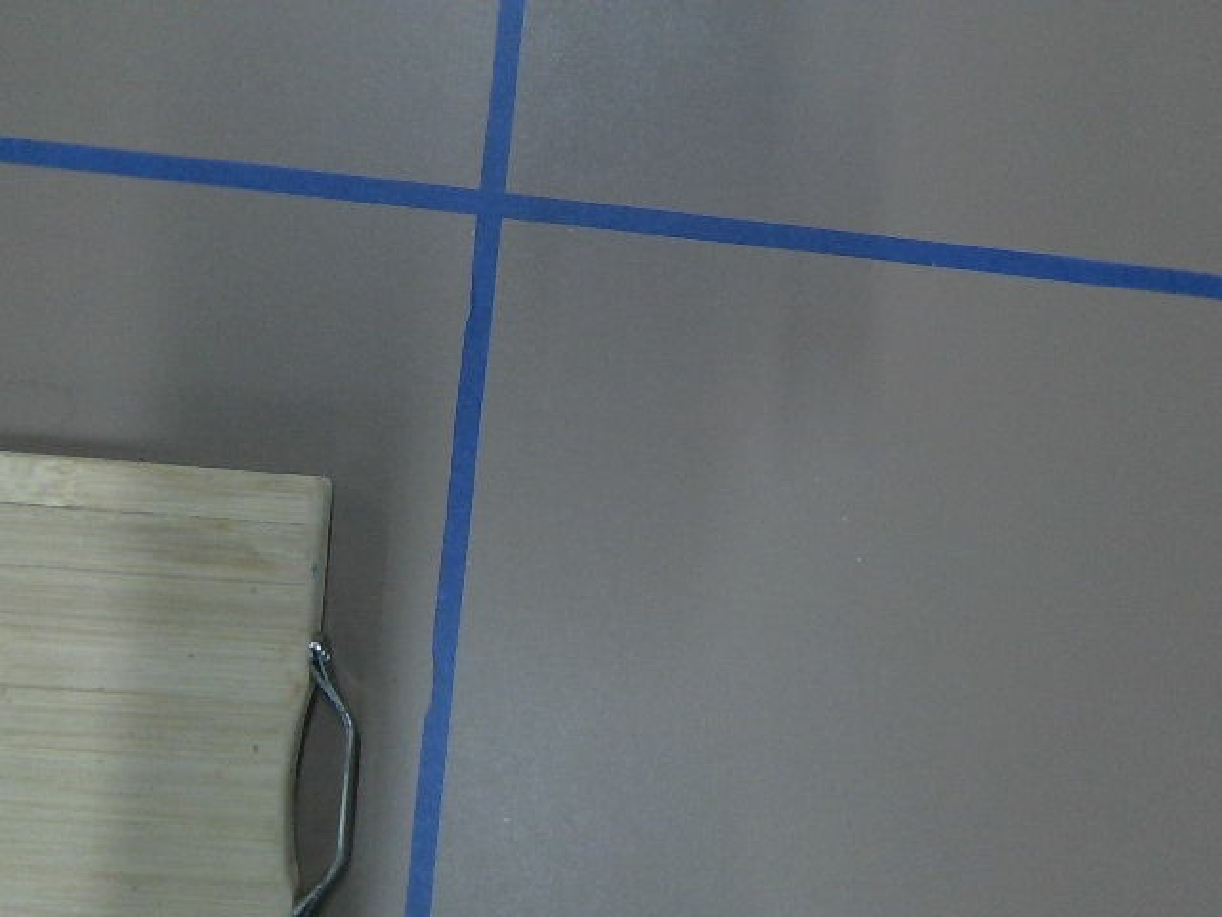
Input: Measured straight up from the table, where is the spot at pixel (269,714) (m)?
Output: 0.018
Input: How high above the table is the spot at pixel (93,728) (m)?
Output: 0.018
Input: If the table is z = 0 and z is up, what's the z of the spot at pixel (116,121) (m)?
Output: 0.000
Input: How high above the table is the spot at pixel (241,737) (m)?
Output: 0.018
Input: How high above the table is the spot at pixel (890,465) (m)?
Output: 0.000
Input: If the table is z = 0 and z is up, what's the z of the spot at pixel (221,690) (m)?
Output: 0.018
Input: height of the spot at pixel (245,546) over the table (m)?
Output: 0.018
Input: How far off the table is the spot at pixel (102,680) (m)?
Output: 0.018
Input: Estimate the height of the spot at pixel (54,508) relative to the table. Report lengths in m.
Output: 0.017
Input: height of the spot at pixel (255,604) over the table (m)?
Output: 0.018
